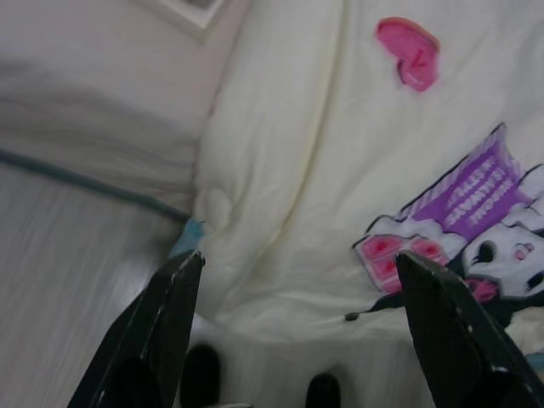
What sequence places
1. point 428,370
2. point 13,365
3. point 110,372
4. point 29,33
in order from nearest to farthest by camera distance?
point 110,372 < point 428,370 < point 29,33 < point 13,365

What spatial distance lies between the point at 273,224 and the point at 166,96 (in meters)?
0.14

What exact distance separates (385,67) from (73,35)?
25.7 cm

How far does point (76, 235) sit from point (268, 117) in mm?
514

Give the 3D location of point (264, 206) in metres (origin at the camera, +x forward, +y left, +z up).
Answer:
(0.268, 0.009, -0.003)

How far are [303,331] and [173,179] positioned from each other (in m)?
0.21

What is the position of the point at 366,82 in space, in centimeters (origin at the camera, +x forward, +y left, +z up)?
(29.2, -7.5, 10.1)

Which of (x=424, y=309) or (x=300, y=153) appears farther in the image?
(x=300, y=153)

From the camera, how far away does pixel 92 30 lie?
0.921 ft

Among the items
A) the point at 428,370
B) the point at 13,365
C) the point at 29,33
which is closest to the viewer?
the point at 428,370

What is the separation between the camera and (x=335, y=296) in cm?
33.2

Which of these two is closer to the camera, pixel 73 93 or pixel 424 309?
pixel 424 309

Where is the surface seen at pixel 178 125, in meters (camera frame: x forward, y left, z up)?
(0.291, 0.083, 0.065)

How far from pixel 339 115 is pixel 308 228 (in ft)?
0.31

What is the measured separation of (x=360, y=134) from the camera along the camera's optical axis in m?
0.28

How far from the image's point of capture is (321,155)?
0.905ft

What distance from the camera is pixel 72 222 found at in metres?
0.62

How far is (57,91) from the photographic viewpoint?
276mm

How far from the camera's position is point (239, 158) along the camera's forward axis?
0.903ft

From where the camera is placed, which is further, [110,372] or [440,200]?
[440,200]

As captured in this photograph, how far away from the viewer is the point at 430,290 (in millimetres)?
91

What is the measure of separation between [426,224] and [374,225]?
0.168 ft

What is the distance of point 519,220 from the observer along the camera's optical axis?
1.085ft
